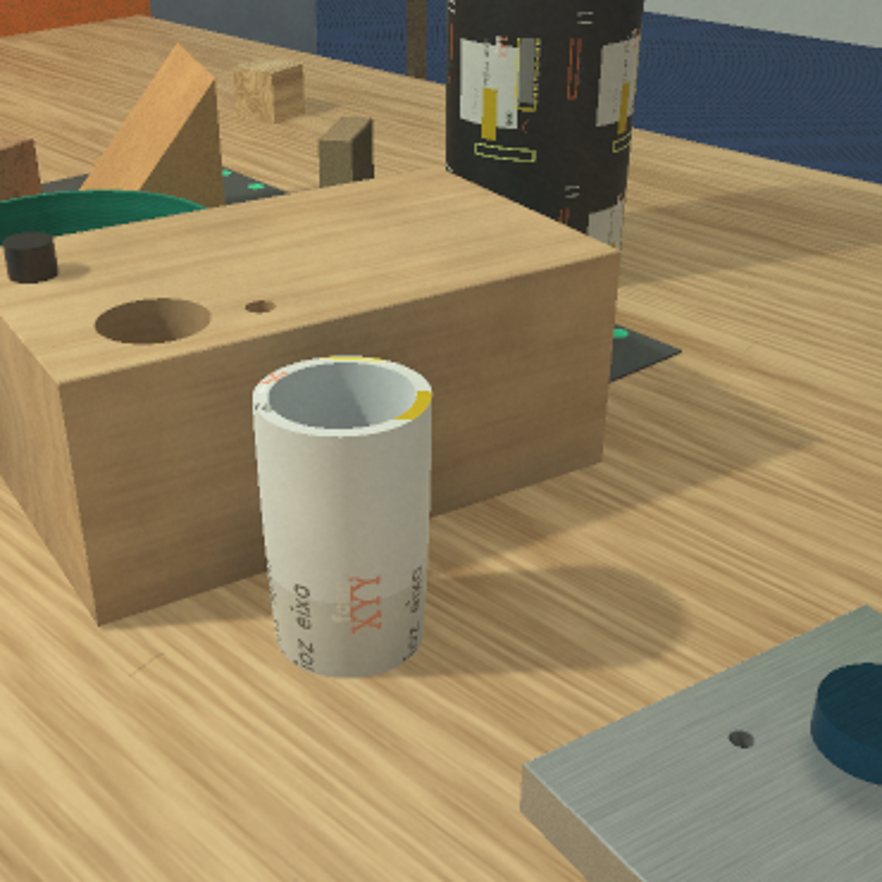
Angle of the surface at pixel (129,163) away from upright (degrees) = 40 deg
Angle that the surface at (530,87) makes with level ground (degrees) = 90 deg
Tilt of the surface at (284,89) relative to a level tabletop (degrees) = 90 deg
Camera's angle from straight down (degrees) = 61 deg
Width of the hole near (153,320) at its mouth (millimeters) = 31 mm
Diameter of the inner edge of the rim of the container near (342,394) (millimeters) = 36 mm
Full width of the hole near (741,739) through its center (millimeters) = 6 mm
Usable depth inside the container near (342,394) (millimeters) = 69 mm
